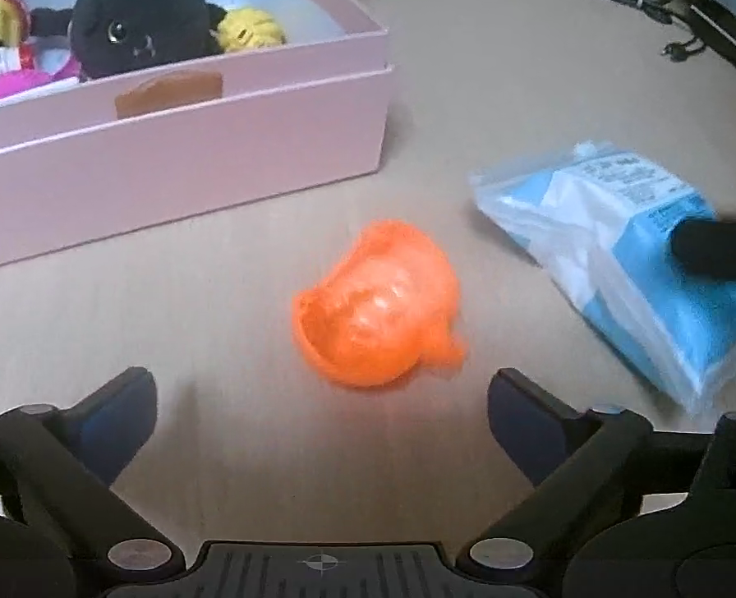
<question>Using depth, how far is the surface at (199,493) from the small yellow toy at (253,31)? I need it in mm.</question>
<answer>206</answer>
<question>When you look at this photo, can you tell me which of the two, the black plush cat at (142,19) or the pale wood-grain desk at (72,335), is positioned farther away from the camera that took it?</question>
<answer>black plush cat</answer>
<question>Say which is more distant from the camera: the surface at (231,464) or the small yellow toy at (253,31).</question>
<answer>small yellow toy at (253,31)</answer>
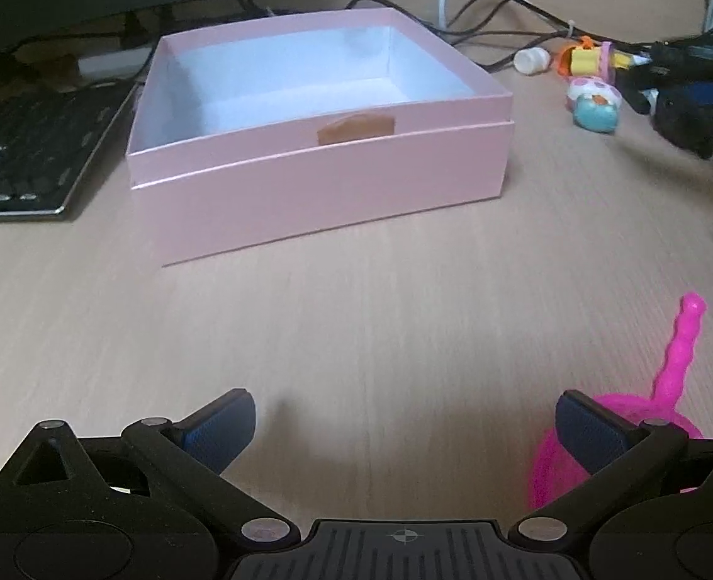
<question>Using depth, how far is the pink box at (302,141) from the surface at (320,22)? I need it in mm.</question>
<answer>197</answer>
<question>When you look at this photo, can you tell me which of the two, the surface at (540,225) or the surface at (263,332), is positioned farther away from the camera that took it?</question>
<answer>surface at (540,225)</answer>
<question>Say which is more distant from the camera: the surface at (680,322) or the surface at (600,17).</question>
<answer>surface at (600,17)</answer>
